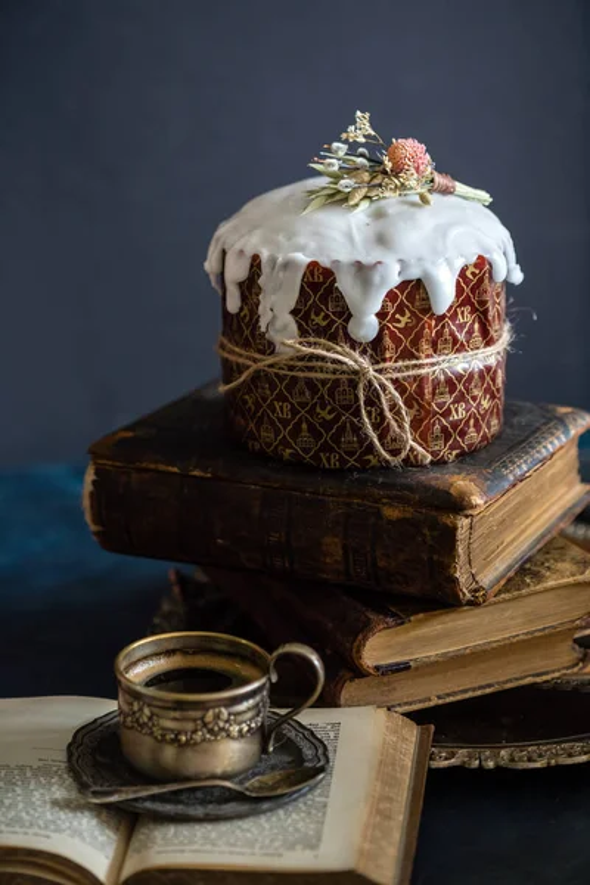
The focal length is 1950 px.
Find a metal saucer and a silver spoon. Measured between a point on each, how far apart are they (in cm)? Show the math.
Metal saucer: at (189, 803), depth ≈ 82.3 cm
Silver spoon: at (250, 786), depth ≈ 83.1 cm
Gap in the image plane ≈ 2.6 cm
Depth gap = 83.1 - 82.3 = 0.8 cm
Distance = √(gap in the image plane² + depth gap²) = √(2.6² + 0.8²) = 2.7 cm
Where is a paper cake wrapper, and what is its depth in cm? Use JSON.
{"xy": [398, 337], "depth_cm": 94.9}
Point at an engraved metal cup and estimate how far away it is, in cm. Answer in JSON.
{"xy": [202, 713], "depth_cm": 82.5}
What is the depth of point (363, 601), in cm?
97.7
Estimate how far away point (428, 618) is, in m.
0.960
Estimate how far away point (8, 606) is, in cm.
113.4
